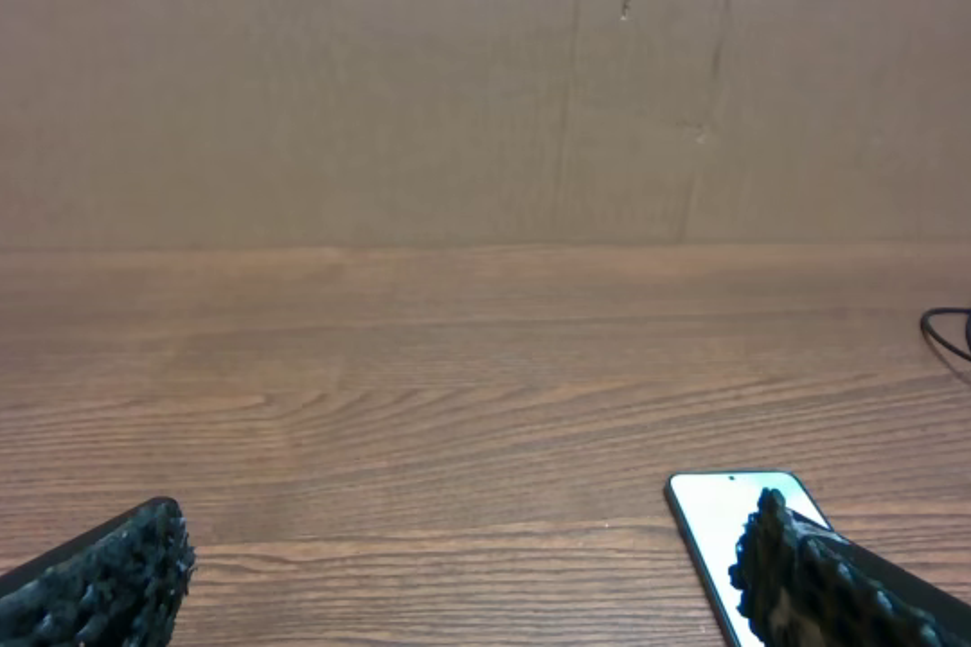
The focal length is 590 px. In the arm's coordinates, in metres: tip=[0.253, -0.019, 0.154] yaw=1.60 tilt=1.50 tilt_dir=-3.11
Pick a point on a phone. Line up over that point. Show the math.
Phone: pixel (712, 496)
Going straight down, the gripper lands: below the picture
Gap right in the picture ≈ 0.135 m
Gap up in the picture ≈ 0.161 m
Picture right, in the arm's axes = (cos(yaw), sin(yaw)) = (cos(1.60), sin(1.60)) = (-0.029, 1.000)
Picture up, in the arm's axes = (-sin(yaw), cos(yaw)) = (-1.000, -0.029)
Move = gap right × picture right + gap up × picture up = 0.135 × (-0.029, 1.000) + 0.161 × (-1.000, -0.029) = (-0.165, 0.130) m
Goal = tip + move = (0.253, -0.019) + (-0.165, 0.130) = (0.088, 0.111) m
Distance to move = √((-0.165)² + 0.130²) = 0.210 m
Lined up before the move (within 0.02 m)? 0.210 ≥ 0.02, so no
